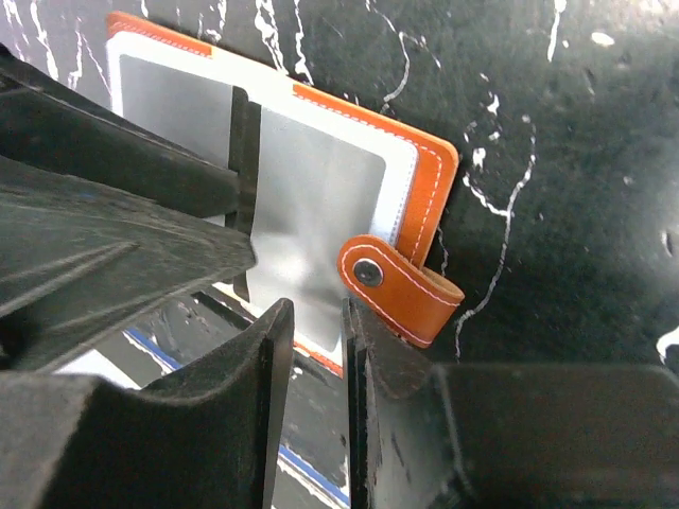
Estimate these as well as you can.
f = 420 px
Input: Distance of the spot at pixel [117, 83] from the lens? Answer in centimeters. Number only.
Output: 18.8
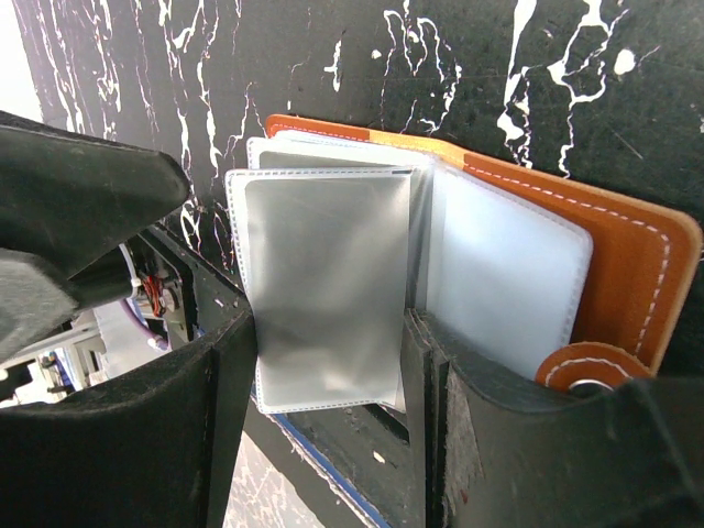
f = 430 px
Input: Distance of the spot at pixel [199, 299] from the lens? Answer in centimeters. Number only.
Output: 31.7
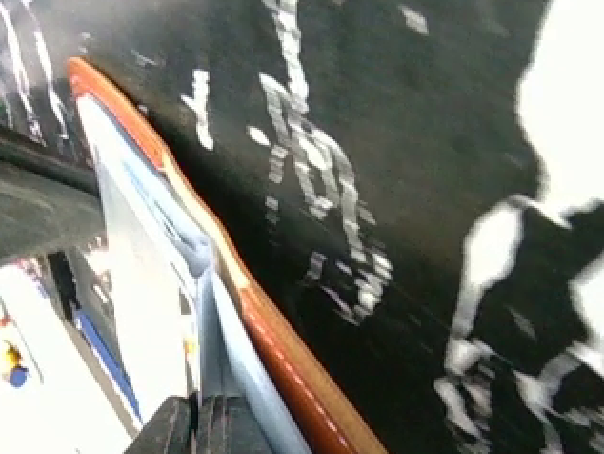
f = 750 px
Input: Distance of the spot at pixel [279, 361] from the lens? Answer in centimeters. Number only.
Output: 11.2
